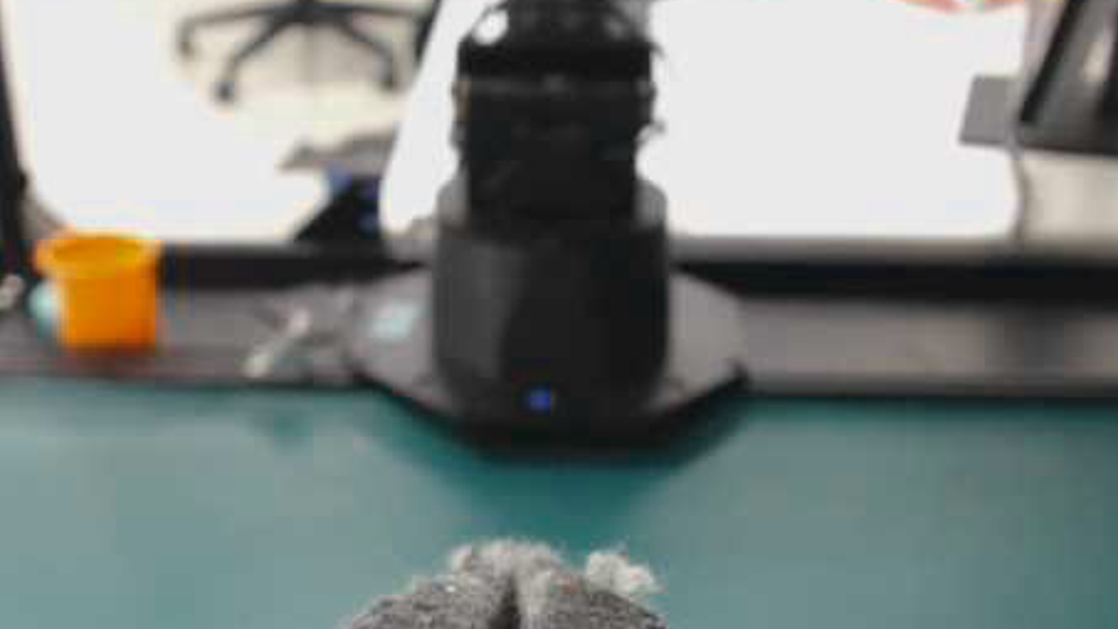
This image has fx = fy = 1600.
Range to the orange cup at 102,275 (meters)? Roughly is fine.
0.84 m.
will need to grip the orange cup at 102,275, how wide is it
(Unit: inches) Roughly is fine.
About 2 in.
